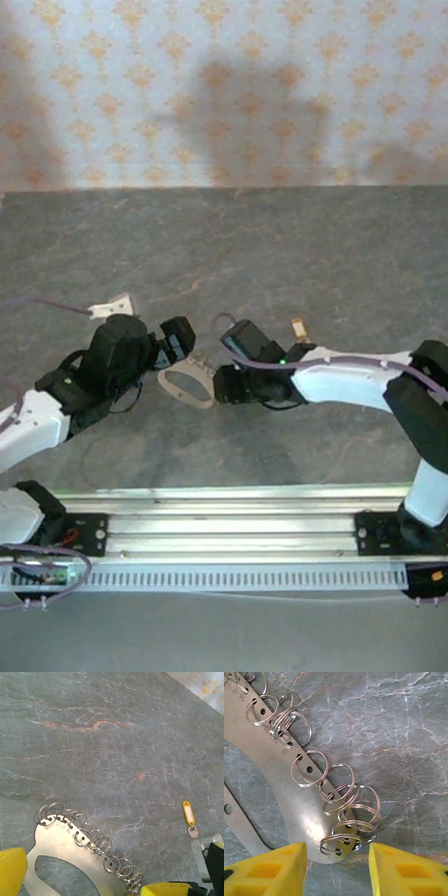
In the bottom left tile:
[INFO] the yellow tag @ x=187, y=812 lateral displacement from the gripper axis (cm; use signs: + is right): 13.7
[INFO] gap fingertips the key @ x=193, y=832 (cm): 29.4
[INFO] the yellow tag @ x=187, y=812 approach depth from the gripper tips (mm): 224
